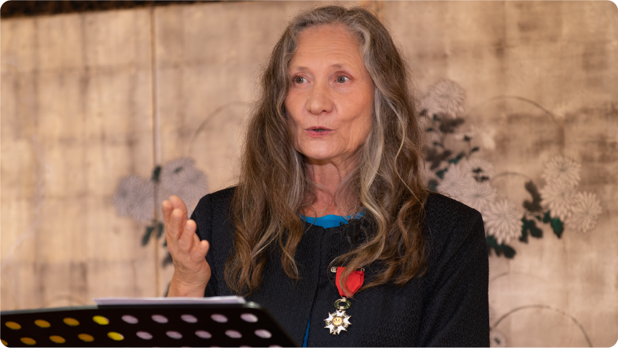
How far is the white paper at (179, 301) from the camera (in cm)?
317.9
